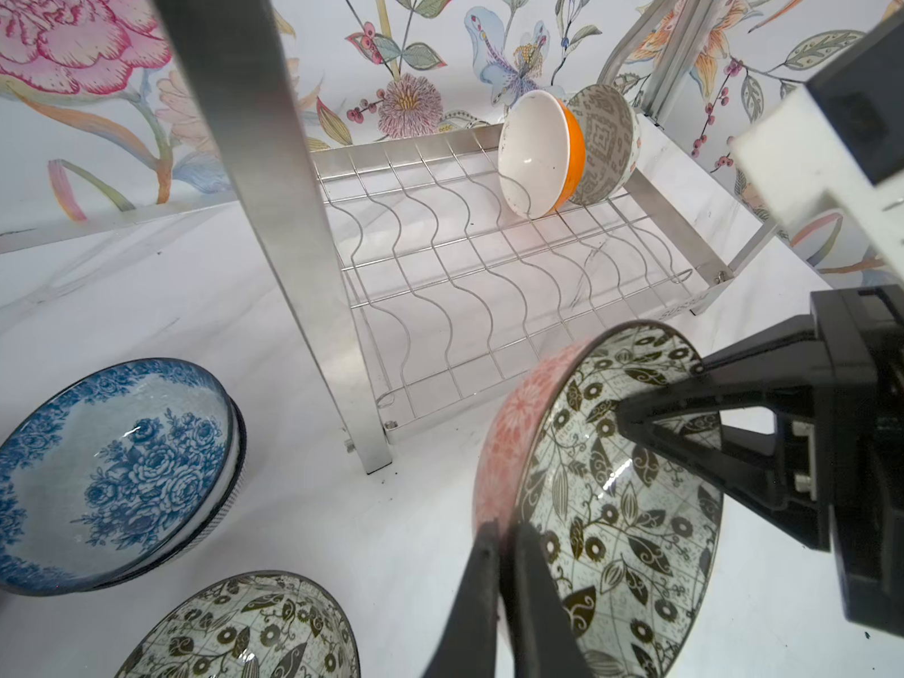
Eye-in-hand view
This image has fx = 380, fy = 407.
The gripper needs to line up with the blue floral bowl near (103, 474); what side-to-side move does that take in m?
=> 0.251 to the left
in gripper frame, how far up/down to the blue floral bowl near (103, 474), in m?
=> 0.093 down
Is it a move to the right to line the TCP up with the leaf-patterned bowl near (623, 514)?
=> yes
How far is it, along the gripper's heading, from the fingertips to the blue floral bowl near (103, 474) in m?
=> 0.111
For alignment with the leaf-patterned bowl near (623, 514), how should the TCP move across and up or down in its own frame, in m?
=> 0.048 to the right, then 0.047 down
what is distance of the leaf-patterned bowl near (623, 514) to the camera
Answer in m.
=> 0.158
